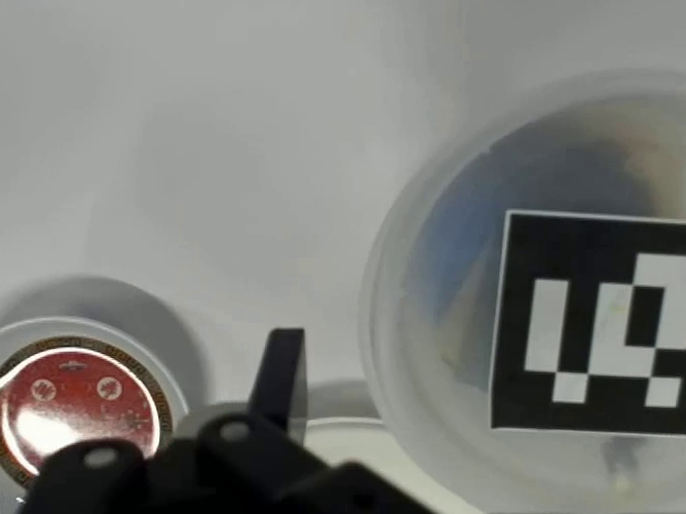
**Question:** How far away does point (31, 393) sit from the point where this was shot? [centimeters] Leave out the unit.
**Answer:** 27.2

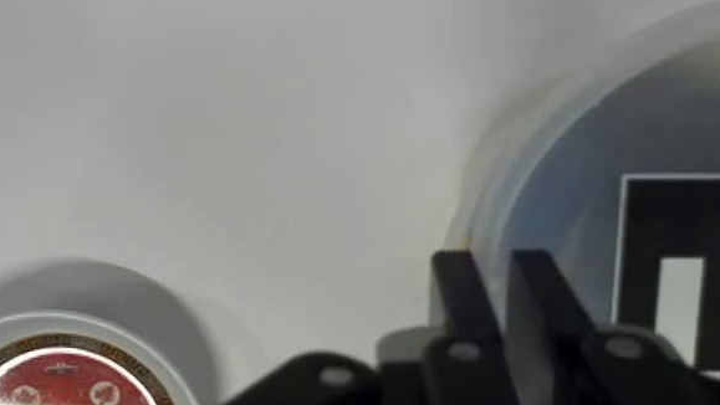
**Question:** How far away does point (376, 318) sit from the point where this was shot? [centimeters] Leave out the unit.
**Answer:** 26.8

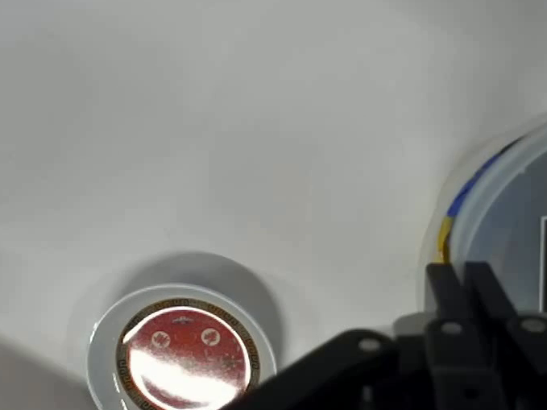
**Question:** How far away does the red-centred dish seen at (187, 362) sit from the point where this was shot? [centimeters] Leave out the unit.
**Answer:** 28.2

